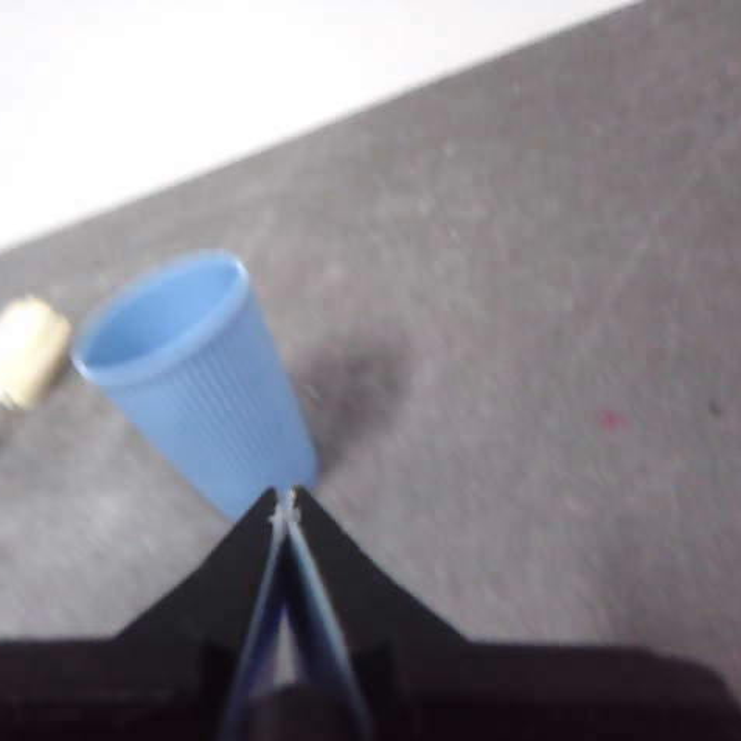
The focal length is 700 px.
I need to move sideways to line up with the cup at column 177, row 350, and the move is 41 millimeters left.
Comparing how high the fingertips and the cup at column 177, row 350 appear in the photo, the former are lower.
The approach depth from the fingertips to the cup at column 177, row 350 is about 139 millimeters.
